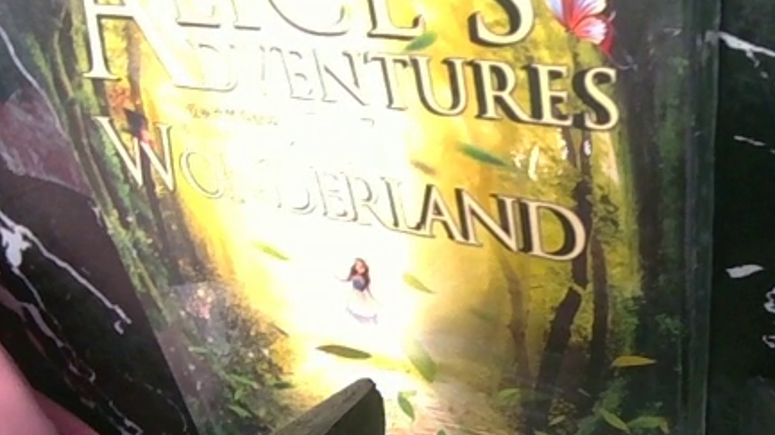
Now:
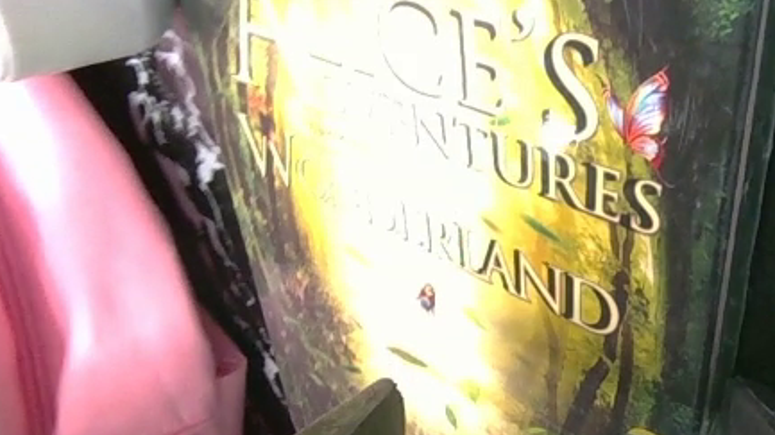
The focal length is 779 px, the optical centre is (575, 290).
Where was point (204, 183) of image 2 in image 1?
[16, 267]
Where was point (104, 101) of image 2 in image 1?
out of view
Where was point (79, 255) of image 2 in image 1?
out of view
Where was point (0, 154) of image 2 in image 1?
out of view
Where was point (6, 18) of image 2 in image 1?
out of view
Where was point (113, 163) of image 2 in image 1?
out of view
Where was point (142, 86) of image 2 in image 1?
out of view
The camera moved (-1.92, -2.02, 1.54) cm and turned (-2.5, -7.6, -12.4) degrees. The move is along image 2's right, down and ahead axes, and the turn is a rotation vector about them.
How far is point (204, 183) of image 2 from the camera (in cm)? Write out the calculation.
Match in image 1: (16, 267)
Lens distortion: too large to triangulate
Estimated depth ≈ 25.9 cm
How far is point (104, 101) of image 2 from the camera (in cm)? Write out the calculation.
Match in image 1: out of view, so can't triangulate
Estimated depth ≈ 27.8 cm
